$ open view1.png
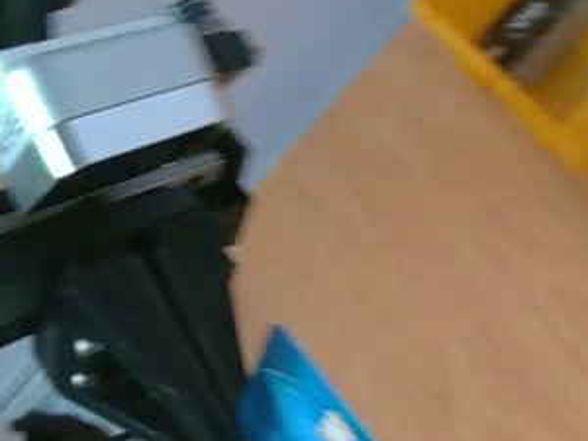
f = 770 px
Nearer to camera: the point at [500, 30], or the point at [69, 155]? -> The point at [69, 155].
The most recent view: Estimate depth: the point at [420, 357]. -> 492mm.
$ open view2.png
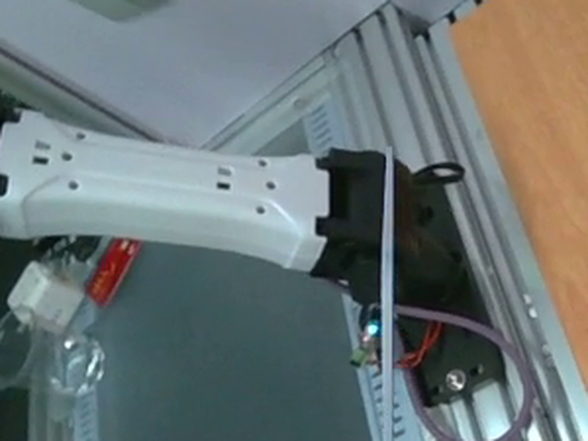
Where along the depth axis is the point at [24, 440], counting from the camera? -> 966mm.
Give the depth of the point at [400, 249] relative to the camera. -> 513mm.
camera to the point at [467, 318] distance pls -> 552mm.
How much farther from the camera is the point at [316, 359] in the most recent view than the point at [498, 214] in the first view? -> 156mm.
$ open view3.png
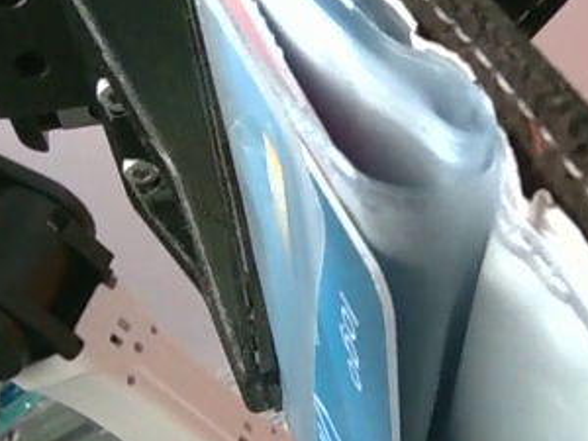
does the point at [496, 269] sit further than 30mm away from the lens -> Yes.
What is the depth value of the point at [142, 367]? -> 418mm.
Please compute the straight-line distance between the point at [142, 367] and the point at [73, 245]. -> 73mm.
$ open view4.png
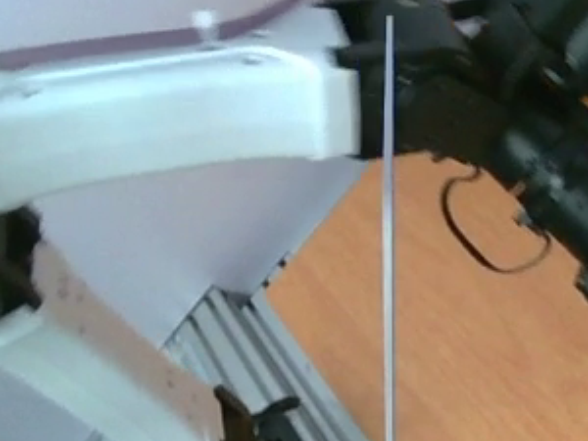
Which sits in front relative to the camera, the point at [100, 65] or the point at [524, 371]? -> The point at [100, 65].
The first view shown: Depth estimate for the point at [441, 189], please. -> 554mm.
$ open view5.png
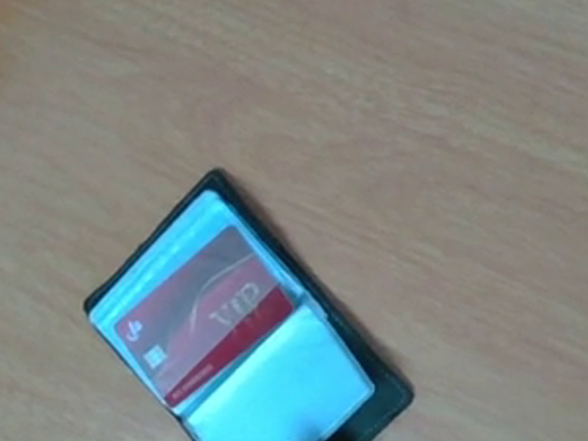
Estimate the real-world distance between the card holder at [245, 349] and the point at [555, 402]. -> 151mm.
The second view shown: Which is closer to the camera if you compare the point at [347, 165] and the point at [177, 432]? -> The point at [347, 165].
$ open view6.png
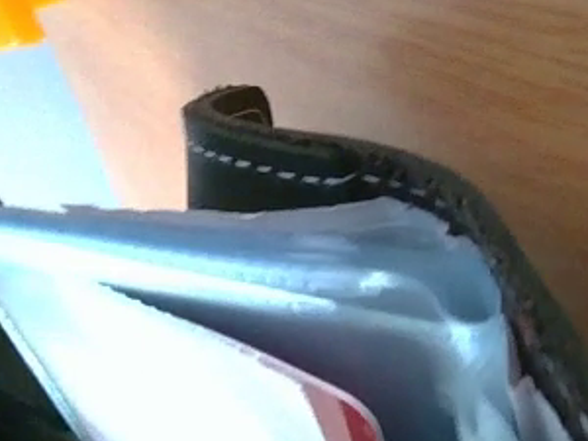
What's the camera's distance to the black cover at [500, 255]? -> 70mm.
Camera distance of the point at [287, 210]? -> 86mm.
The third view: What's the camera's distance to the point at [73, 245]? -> 403mm.
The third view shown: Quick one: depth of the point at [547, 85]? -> 62mm.
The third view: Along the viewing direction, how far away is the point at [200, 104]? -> 125mm.
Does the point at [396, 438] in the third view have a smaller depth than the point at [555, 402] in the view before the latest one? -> Yes.
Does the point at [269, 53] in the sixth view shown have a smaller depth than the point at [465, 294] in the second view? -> Yes.
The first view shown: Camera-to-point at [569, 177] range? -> 483mm.
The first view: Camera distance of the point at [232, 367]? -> 211mm.
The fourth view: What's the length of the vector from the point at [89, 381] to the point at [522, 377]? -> 308mm.
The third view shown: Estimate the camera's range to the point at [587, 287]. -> 60mm.
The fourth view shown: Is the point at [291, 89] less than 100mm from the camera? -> No.
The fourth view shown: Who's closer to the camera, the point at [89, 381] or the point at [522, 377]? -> The point at [89, 381].
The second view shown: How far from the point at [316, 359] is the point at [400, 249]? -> 188mm.
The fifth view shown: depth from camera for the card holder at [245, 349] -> 382mm.
